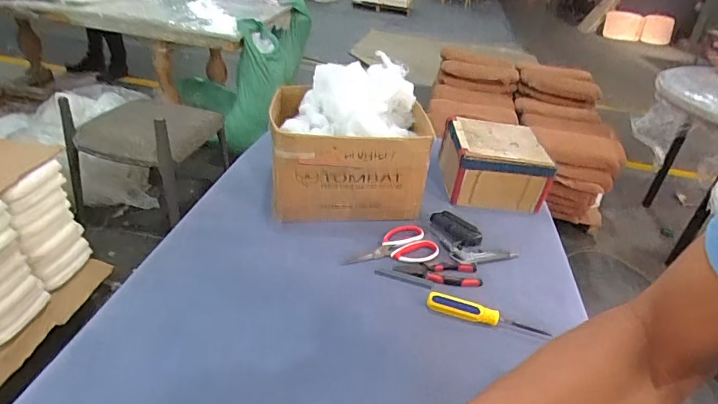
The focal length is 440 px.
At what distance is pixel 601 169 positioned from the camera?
201.9 centimetres

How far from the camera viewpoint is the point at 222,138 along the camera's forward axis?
231.6 cm

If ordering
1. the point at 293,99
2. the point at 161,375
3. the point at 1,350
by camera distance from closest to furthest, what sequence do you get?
the point at 161,375 < the point at 293,99 < the point at 1,350

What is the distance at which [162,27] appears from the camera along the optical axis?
232.8 cm

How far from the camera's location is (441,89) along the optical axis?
251.2cm

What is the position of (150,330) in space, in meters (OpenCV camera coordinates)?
(-0.306, 0.188, 0.650)

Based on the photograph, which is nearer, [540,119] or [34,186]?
[34,186]

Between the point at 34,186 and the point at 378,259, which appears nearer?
the point at 378,259

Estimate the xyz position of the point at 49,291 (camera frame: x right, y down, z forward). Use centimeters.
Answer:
(-101.7, 29.5, 145.7)

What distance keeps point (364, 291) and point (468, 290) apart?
181 millimetres

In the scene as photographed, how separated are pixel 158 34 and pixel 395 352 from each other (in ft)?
7.702

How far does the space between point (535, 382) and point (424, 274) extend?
0.472 m

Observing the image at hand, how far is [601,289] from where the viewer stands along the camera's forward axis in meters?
1.809

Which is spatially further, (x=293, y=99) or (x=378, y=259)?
(x=293, y=99)

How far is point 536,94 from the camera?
7.553 feet

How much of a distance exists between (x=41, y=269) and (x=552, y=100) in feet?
7.619

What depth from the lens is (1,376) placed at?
1246 millimetres

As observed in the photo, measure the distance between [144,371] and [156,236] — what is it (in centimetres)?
161.9

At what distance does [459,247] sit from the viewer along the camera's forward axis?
0.862m

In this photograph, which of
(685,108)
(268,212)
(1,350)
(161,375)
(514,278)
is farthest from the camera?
(685,108)

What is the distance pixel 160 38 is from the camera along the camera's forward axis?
7.857ft

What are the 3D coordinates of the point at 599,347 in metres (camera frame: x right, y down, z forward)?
(0.173, 0.105, 0.320)

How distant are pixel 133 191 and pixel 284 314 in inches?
74.34
